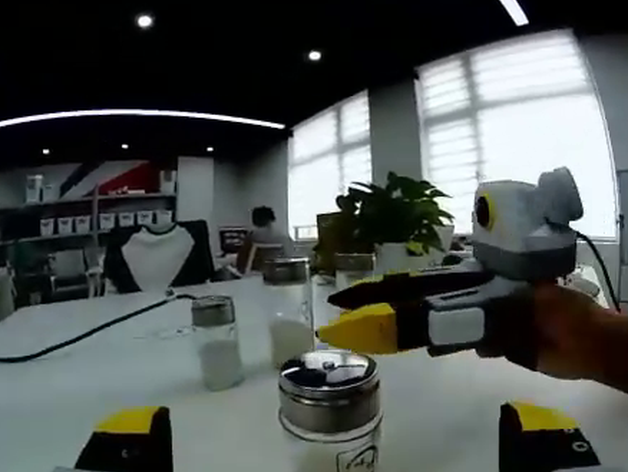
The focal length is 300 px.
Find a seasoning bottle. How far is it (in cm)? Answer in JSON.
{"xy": [330, 416], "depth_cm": 10.7}
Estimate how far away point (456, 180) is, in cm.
239.7
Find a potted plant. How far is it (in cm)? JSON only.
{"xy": [396, 221], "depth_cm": 94.4}
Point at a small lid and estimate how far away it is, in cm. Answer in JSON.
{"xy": [211, 312], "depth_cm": 26.3}
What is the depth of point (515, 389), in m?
0.24
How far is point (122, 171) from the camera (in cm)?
387.7
